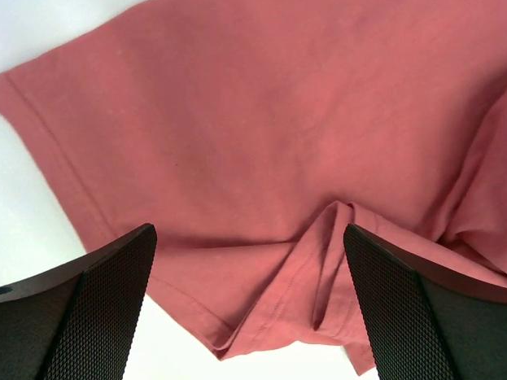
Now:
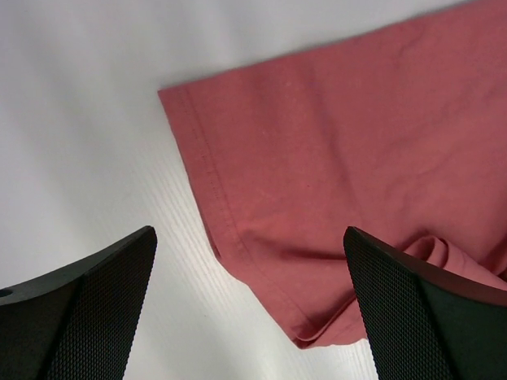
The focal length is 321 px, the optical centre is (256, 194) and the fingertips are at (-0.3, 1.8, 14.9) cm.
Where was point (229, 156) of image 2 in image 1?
[79, 144]
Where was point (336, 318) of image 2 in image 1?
[246, 318]
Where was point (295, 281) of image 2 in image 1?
[189, 278]
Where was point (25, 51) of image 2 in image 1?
out of view
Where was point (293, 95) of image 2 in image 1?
[128, 64]
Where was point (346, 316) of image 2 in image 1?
[256, 314]
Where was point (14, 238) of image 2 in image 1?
out of view
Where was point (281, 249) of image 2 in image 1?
[164, 242]
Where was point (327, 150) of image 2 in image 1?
[185, 119]
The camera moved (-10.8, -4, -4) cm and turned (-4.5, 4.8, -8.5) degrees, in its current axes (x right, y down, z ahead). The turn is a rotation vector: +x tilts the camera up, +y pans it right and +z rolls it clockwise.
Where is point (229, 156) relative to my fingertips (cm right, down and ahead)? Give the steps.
Match in image 1: (79, 144)
Lens distortion: small
Corrected for the turn = (79, 144) rotated by (4.5, -4.8, 8.5) degrees = (50, 85)
Parallax in x = 50 - 229 = -179 px
Pixels from centre = 50 - 256 = -206 px
Depth = (focal length * move right - pixels from centre * move ahead) / parallax = (321 * (-10.8) - (-206) * (-4)) / (-179) = (-3466.8 - 824) / (-179) = -4290.8 / (-179) = 24.0 cm
Right of the camera = (x - centre x) * depth / focal length = (229 - 256) * 24.0 / 321 = -2.0 cm
Down from the camera = (y - centre y) * depth / focal length = (156 - 194) * 24.0 / 321 = -2.8 cm
Offset = (right, down, depth) - fingertips = (-2.0, -2.8, 24.0) - (-0.3, 1.8, 14.9) = (-1.7, -4.6, 9.1) cm
Between the fingers? no
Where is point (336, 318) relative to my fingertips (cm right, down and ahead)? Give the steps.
Match in image 1: (246, 318)
Lens distortion: small
Corrected for the turn = (246, 318) rotated by (4.5, -4.8, 8.5) degrees = (204, 286)
Parallax in x = 204 - 336 = -132 px
Pixels from centre = 204 - 256 = -52 px
Depth = (focal length * move right - pixels from centre * move ahead) / parallax = (321 * (-10.8) - (-52) * (-4)) / (-132) = (-3466.8 - 208) / (-132) = -3674.8 / (-132) = 27.8 cm
Right of the camera = (x - centre x) * depth / focal length = (336 - 256) * 27.8 / 321 = 6.9 cm
Down from the camera = (y - centre y) * depth / focal length = (318 - 194) * 27.8 / 321 = 10.7 cm
Offset = (right, down, depth) - fingertips = (6.9, 10.7, 27.8) - (-0.3, 1.8, 14.9) = (7.2, 8.9, 12.9) cm
Between the fingers? no
